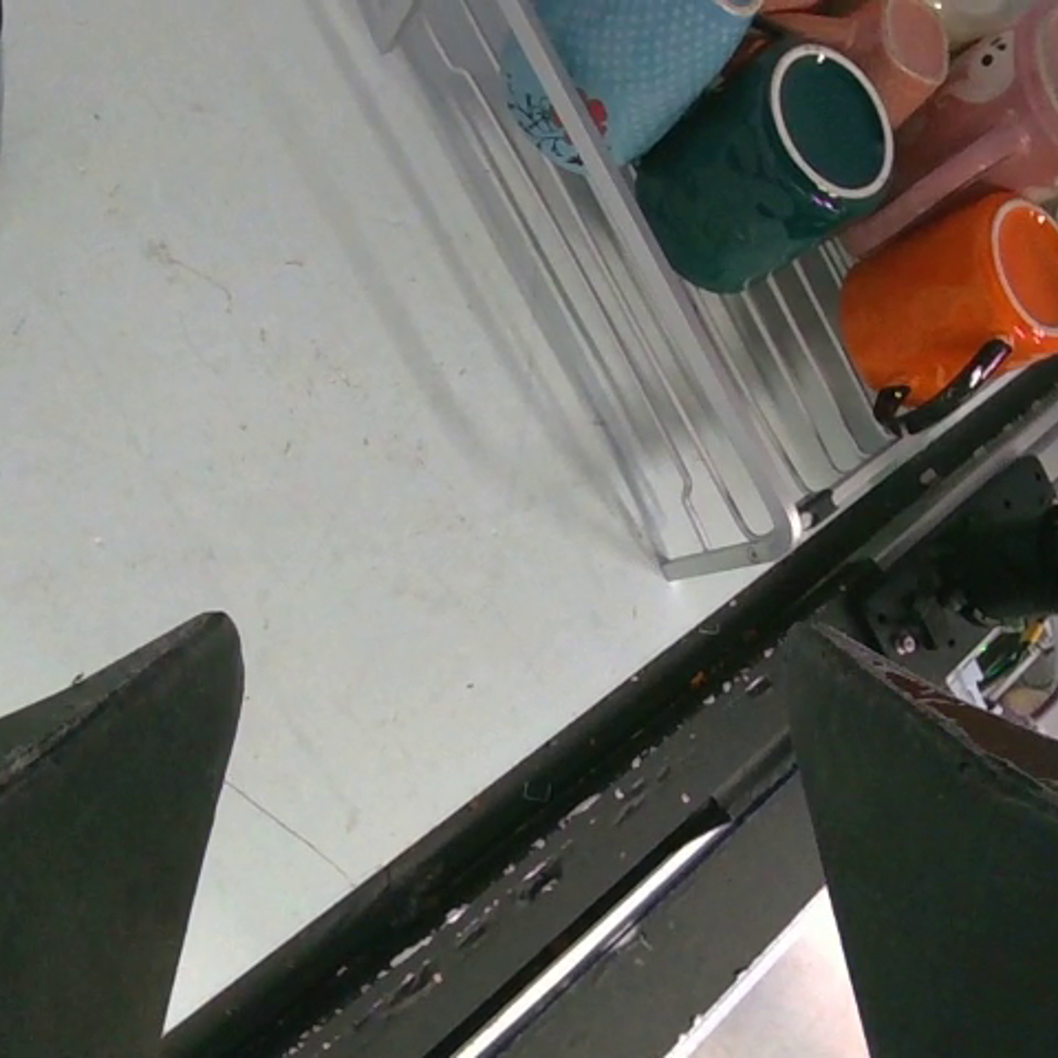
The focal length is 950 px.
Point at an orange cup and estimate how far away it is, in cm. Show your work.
Position in the image: (962, 298)
Opposite edges: (916, 230), (997, 372)
Size in the image = √((997 - 916)² + (372 - 230)²) = 163 px
Physical size ≈ 8.2 cm
Distance = focal length · physical size / size in the image = 950 · 8.2 / 163 = 47.8 cm
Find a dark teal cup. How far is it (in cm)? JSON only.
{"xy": [761, 175], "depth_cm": 38.9}
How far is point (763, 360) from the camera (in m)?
0.535
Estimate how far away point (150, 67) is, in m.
0.400
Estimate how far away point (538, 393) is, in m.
0.463
